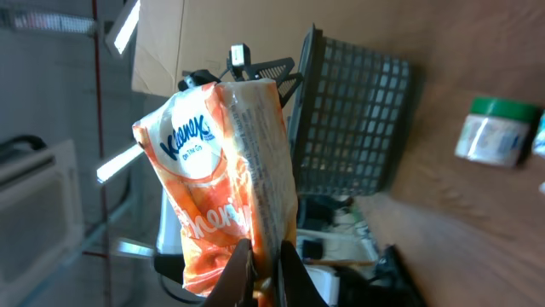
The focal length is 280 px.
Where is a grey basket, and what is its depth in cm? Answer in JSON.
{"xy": [352, 92], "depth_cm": 62.8}
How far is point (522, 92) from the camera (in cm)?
37.0
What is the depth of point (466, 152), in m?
0.365
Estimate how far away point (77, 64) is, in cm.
289.9
